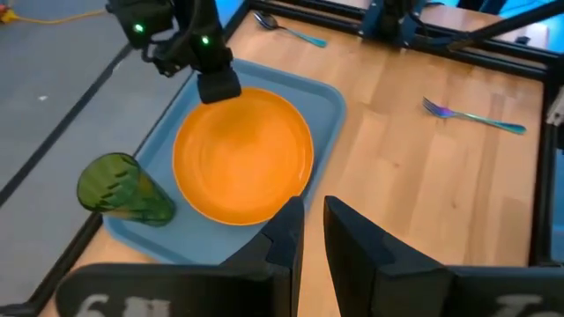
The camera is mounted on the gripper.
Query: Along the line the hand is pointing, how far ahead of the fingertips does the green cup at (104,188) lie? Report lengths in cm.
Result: 29.9 centimeters
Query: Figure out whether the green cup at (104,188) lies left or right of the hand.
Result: left
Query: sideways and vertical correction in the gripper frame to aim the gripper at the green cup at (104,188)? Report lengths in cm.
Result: 28.9 centimeters left / 13.4 centimeters down
